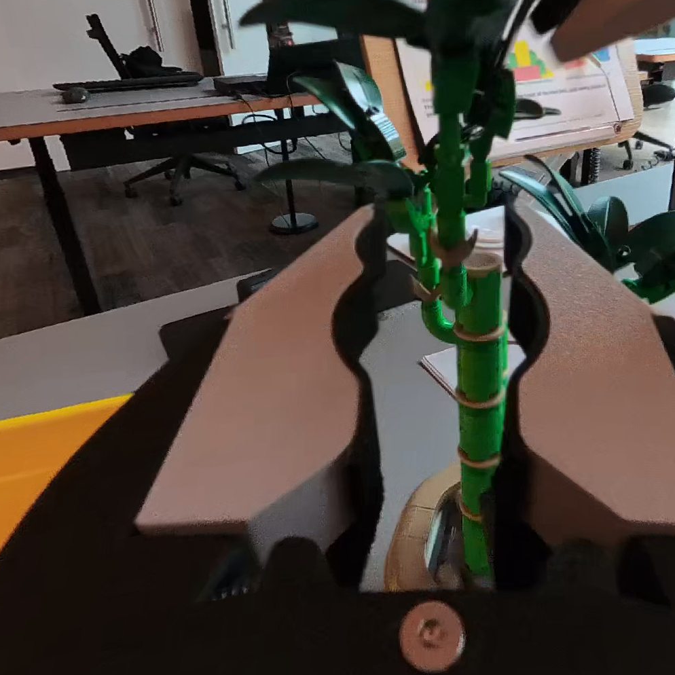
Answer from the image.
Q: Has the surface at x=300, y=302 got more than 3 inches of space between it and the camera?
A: yes
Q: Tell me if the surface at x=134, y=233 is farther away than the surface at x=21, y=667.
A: yes
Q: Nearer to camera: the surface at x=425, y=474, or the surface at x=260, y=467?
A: the surface at x=260, y=467
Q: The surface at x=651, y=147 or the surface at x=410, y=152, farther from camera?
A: the surface at x=651, y=147
